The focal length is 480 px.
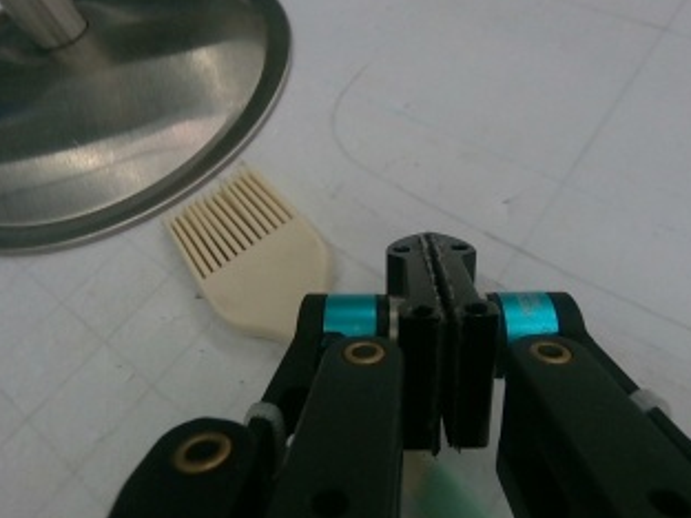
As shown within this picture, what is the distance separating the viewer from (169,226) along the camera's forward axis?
0.461 feet

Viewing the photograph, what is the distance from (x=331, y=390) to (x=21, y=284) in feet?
0.403

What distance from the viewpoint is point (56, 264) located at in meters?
0.143

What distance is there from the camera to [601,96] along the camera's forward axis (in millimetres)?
142

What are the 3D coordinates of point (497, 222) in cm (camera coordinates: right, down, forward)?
(4.1, -1.0, 12.7)

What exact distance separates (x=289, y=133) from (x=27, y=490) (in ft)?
0.375

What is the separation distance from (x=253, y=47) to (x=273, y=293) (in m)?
0.095

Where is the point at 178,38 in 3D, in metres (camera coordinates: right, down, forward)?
(-0.058, -0.077, 0.172)

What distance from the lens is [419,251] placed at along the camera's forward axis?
0.094 meters

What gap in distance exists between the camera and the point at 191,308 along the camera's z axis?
0.421ft

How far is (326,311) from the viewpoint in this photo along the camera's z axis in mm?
82

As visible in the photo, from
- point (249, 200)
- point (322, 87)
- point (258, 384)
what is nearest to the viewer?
point (258, 384)

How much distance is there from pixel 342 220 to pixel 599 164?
74 mm

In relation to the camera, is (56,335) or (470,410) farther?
(56,335)

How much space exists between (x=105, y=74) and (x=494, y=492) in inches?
6.68

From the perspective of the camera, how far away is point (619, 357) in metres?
0.104

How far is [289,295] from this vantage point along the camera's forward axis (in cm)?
12.4

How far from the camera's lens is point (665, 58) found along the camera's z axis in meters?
0.146

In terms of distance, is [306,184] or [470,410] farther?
[306,184]

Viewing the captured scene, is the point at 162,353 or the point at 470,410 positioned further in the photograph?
the point at 162,353

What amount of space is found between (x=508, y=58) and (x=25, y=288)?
163 millimetres

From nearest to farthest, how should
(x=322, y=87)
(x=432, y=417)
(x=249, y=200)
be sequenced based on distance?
(x=432, y=417), (x=249, y=200), (x=322, y=87)

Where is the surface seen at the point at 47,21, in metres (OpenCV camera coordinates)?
(-0.094, -0.075, 0.158)
